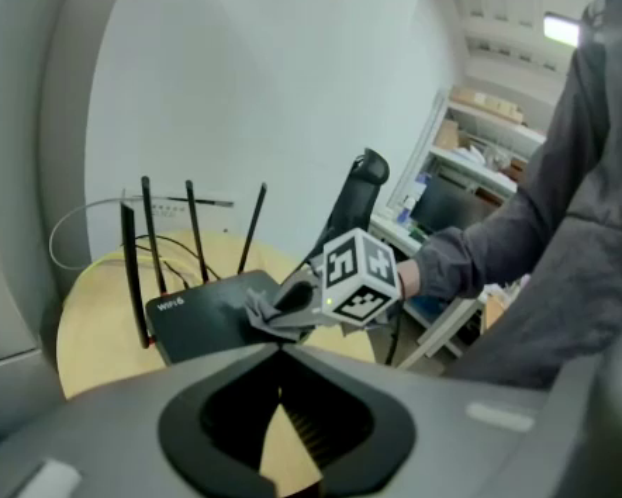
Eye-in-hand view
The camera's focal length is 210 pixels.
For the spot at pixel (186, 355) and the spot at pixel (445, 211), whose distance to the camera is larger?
The spot at pixel (445, 211).

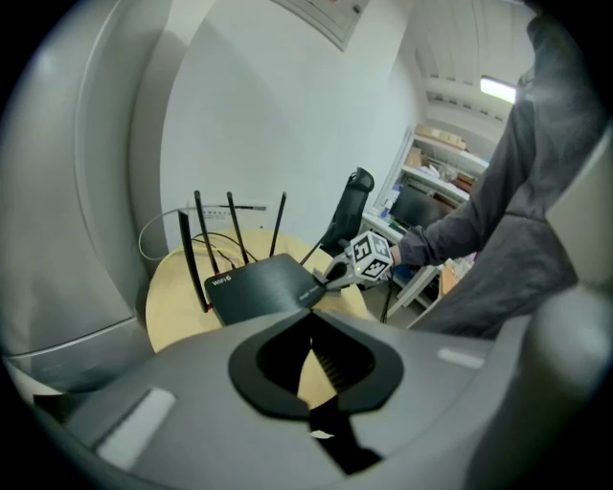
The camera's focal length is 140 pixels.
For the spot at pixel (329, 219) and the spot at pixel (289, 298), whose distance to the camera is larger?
The spot at pixel (329, 219).

